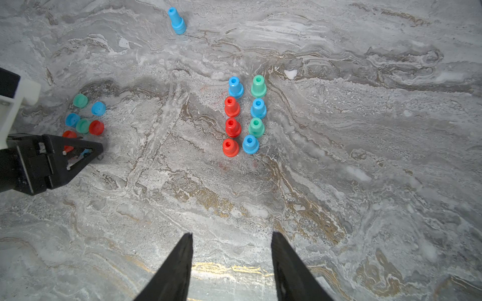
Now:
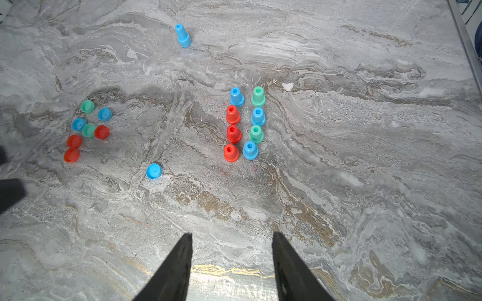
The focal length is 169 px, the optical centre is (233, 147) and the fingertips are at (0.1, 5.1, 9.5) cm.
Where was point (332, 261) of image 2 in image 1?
[336, 259]
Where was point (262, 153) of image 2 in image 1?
[263, 147]
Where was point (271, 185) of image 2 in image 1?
[273, 180]
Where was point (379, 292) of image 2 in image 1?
[385, 290]
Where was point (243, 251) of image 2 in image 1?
[244, 249]
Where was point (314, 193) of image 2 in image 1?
[318, 188]
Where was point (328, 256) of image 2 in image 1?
[333, 254]
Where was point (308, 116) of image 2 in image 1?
[312, 106]
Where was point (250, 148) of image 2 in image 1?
[250, 142]
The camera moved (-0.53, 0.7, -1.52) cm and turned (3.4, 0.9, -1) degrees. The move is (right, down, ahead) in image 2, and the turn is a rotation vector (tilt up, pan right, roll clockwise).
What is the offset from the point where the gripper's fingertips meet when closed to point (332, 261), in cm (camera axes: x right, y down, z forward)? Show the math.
Same point in image 1: (336, 259)
Lens distortion: small
With the camera's turn undone = (336, 259) rotated by (-3.4, -0.9, 1) degrees = (335, 275)
Parallax in y = 275 − 261 = 14 px
Pixels from centre = 275 − 147 = 128 px
Depth = (focal length × move down − pixels from centre × move ahead) / parallax = (169 × 0.7 − 128 × (-1.52)) / 14 = (118.3 − (-194.56)) / 14 = 312.86 / 14 = 22.3 cm
Right of the camera ≈ 13.0 cm
Down from the camera ≈ 14.1 cm
From the fingertips = (right, down, depth) − fingertips = (13.0, 14.1, 22.3) − (0.1, 5.1, 9.5) = (12.9, 9.0, 12.8) cm
Is that point where the fingertips would close? no
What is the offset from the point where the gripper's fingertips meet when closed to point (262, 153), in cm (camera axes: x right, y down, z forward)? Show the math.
Same point in image 1: (263, 147)
Lens distortion: small
With the camera's turn undone = (263, 147) rotated by (-3.4, -0.9, 1) degrees = (260, 158)
Parallax in y = 158 − 153 = 5 px, too small to triangulate
Depth by eye ≈ 28.8 cm
Right of the camera = (x − centre x) × depth / focal length = (262 − 233) × 28.8 / 169 = 4.9 cm
Down from the camera = (y − centre y) × depth / focal length = (153 − 147) × 28.8 / 169 = 1.0 cm
From the fingertips = (right, down, depth) − fingertips = (4.9, 1.0, 28.8) − (0.1, 5.1, 9.5) = (4.8, -4.1, 19.3) cm
Is that point where the fingertips would close? no
